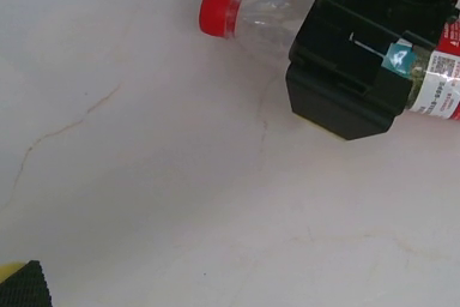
Question: Along the gripper's pointing direction, would the red cap lie beyond a 5.2 inches advance?
A. No
B. Yes
Answer: B.

Question: Is the red cap on the gripper's line, within 0.9 inches?
A. Yes
B. No
Answer: B.

